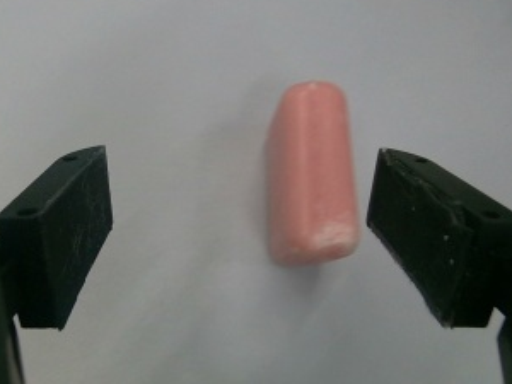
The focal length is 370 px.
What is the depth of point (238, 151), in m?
0.209
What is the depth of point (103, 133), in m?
0.211
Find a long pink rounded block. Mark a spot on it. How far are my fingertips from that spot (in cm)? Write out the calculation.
Where the fingertips would meet: pixel (249, 186), depth ≈ 11.2 cm
Long pink rounded block: pixel (313, 203), depth ≈ 14.6 cm
Ahead = object depth − fingertip depth = 14.6 − 11.2 = 3.4 cm
Right of the fingertips ≈ 2.8 cm
Down from the fingertips ≈ 0.8 cm
Total distance = √(ahead² + right² + down²) = √(3.4² + 2.8² + 0.8²) = 4.5 cm
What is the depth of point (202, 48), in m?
0.229
